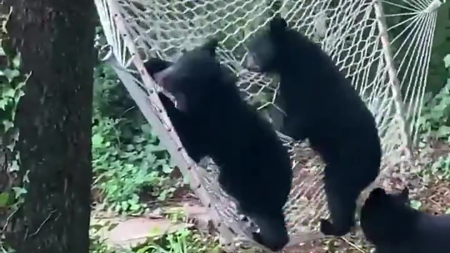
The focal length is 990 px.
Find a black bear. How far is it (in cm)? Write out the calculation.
Location: (322, 117)
Endpoints: (275, 16), (353, 225)
Size in pixels = sqrt((353 - 275)**2 + (225 - 16)**2) = 223 px
Physical size ~ 93.2 cm
Depth = focal length * physical size / size in pixels = 990 * 93.2 / 223 = 413.8 cm
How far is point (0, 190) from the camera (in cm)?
329.2
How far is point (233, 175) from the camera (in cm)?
397.7
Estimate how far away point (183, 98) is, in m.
4.042
